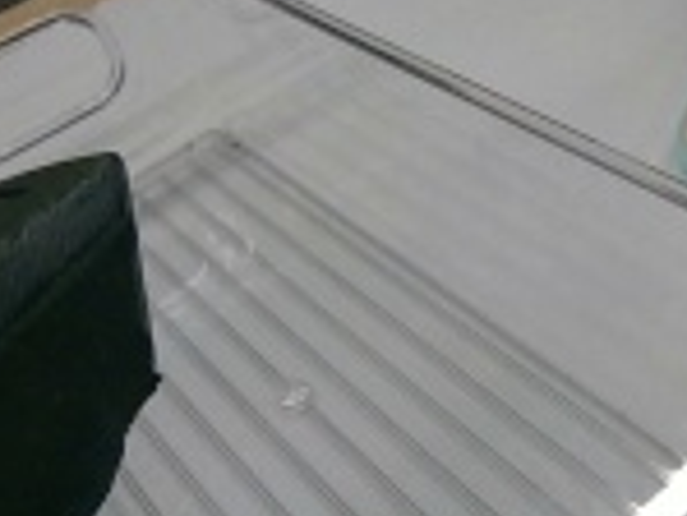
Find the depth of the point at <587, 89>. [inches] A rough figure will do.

~12 inches.

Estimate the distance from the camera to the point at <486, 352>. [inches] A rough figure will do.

~9 inches.

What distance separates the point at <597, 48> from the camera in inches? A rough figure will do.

~13 inches.

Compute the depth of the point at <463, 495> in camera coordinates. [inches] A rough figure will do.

~8 inches.

